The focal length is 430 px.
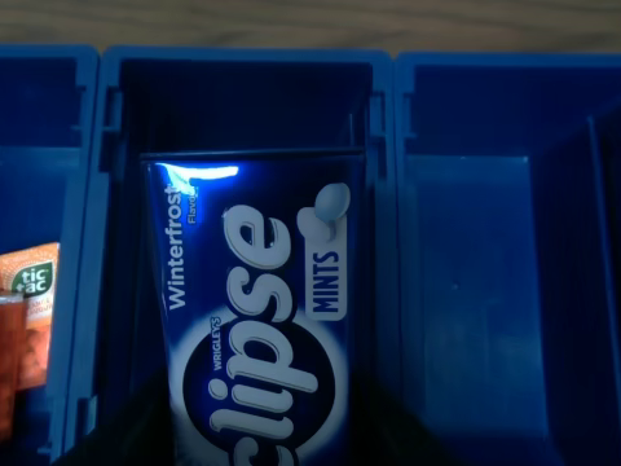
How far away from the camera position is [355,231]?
6.6 centimetres

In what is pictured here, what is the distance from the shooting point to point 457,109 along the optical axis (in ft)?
0.596

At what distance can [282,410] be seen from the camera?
64 millimetres

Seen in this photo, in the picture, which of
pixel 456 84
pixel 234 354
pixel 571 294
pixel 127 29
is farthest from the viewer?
pixel 127 29

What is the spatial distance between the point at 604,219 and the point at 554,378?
7.8 centimetres

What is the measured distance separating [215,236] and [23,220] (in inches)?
6.93

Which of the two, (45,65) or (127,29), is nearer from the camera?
(45,65)

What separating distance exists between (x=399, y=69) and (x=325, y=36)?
0.366 ft

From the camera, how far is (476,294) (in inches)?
8.60

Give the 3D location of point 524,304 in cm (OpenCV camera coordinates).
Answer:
(10.6, 3.6, 22.0)

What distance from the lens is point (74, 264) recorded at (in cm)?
11.2

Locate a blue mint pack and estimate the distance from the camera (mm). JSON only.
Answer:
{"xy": [254, 322], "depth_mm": 64}

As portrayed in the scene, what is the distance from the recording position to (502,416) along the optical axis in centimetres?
20.8

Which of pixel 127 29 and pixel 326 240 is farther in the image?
pixel 127 29

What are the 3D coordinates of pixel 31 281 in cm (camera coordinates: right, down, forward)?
(-11.6, 2.0, 16.6)

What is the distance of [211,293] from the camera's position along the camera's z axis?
0.063 m

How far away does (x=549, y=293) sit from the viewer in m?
0.214

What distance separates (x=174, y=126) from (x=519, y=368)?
0.196m
